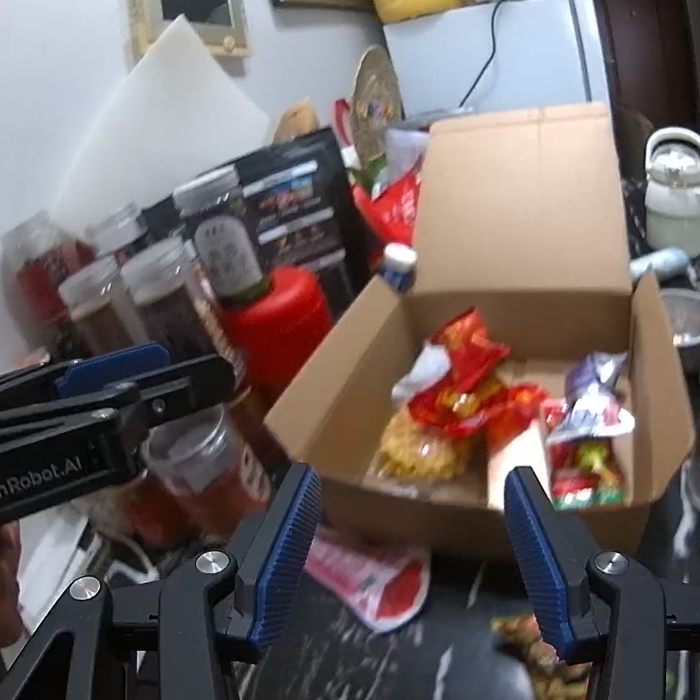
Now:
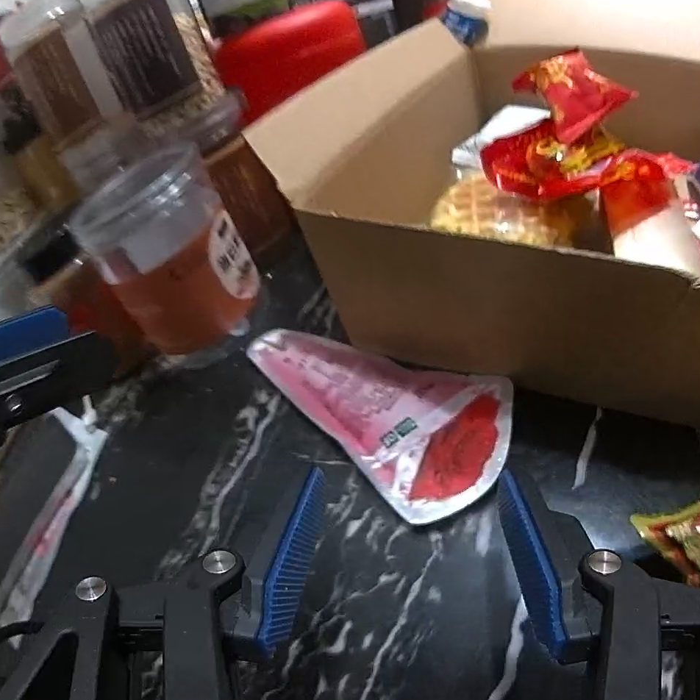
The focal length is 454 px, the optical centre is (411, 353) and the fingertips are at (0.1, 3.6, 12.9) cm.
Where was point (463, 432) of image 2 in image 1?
[403, 580]
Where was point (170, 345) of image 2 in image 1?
[213, 529]
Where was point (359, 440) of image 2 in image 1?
[345, 588]
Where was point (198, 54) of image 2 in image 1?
[214, 331]
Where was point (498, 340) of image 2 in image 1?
[418, 532]
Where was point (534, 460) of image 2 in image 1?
[444, 594]
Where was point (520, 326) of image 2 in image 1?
[427, 528]
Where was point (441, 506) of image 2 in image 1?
[393, 620]
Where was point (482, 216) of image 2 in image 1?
[411, 443]
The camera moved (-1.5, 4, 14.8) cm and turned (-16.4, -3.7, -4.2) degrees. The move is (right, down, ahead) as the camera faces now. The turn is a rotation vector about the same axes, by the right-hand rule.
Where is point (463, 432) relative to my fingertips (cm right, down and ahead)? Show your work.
Match in image 1: (403, 580)
Lens distortion: too large to triangulate
Depth ≈ 18.0 cm
Right of the camera = (x - centre x) * depth / focal length = (463 - 411) * 18.0 / 454 = 2.1 cm
Down from the camera = (y - centre y) * depth / focal length = (432 - 353) * 18.0 / 454 = 3.1 cm
Offset = (right, down, depth) - fingertips = (2.1, 3.1, 18.0) - (0.1, 3.6, 12.9) = (2.0, -0.5, 5.1) cm
If I closed now, would that point be between the fingertips? no
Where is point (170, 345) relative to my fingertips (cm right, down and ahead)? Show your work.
Match in image 1: (213, 529)
Lens distortion: too large to triangulate
Depth ≈ 23.5 cm
Right of the camera ≈ -13.9 cm
Down from the camera ≈ -0.5 cm
Offset = (right, down, depth) - fingertips = (-13.9, -0.5, 23.5) - (0.1, 3.6, 12.9) = (-14.0, -4.1, 10.6) cm
If I closed now, would that point be between the fingertips? no
